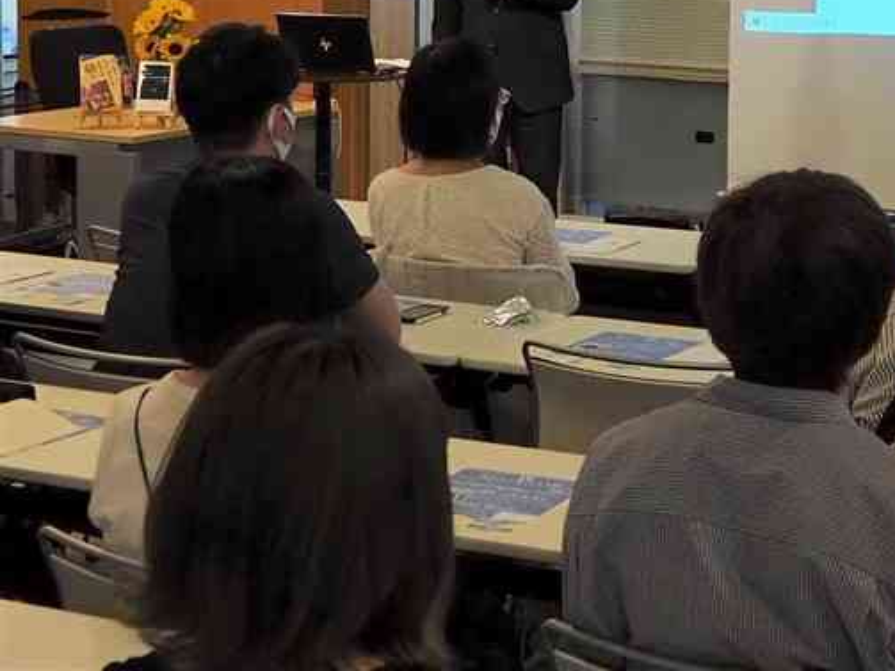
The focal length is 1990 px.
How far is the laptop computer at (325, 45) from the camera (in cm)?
675.4
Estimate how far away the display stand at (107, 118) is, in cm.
679.3
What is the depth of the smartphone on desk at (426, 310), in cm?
403.1
